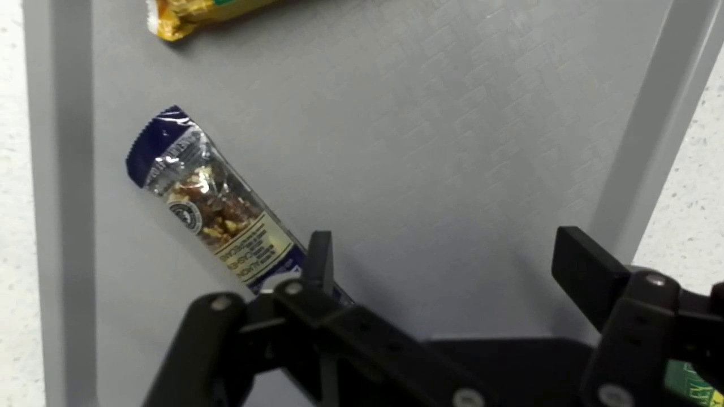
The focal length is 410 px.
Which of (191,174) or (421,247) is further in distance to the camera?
(421,247)

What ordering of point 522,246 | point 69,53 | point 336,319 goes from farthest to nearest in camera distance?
point 522,246 → point 69,53 → point 336,319

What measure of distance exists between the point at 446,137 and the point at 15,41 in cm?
21.2

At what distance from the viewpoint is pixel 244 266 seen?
0.686 ft

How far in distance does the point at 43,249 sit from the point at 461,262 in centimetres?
21.9

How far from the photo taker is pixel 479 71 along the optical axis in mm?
203

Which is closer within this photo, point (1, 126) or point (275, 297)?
point (275, 297)

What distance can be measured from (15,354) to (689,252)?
0.402 meters

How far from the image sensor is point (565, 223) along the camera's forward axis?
0.750ft

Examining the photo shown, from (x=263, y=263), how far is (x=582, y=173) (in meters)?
0.174

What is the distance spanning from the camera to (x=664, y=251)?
23.9 cm

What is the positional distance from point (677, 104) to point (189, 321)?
22.7cm

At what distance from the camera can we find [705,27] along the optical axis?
0.187m

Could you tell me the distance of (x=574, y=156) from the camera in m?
0.217

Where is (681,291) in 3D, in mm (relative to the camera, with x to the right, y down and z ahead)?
(87, 26, 114)

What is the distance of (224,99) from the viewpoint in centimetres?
20.3

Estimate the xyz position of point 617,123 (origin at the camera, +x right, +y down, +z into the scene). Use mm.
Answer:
(130, -39, 213)

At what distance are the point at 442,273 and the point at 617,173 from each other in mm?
107

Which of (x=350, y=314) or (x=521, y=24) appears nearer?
(x=350, y=314)

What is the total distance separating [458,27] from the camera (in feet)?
0.645

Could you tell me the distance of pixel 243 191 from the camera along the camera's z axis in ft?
0.687

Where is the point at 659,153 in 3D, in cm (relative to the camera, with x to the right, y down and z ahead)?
(14.4, -2.2, 20.3)

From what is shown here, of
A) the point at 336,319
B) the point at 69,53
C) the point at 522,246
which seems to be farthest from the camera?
the point at 522,246
